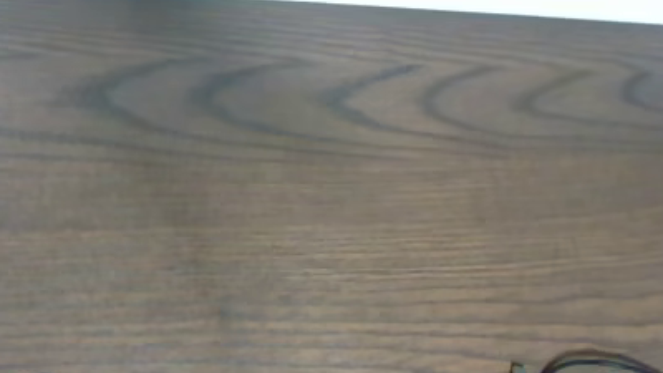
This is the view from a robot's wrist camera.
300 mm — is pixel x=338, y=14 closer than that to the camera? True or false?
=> false
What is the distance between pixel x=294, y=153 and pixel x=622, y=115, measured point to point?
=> 360 mm
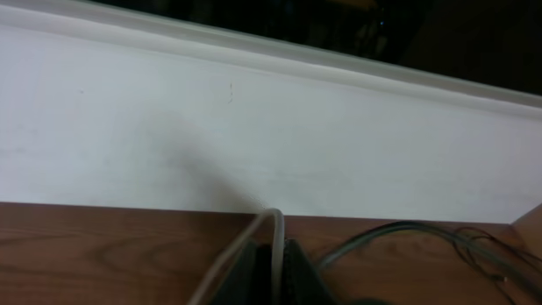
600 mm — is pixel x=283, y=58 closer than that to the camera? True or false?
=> true
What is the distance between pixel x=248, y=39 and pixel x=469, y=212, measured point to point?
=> 761 mm
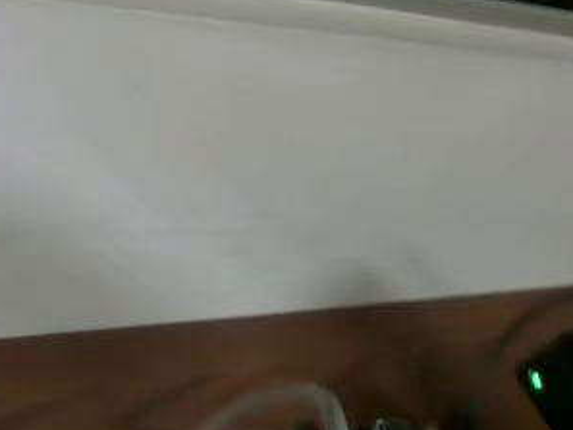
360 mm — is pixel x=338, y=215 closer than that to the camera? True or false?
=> false
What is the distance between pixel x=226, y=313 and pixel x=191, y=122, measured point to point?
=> 267 mm
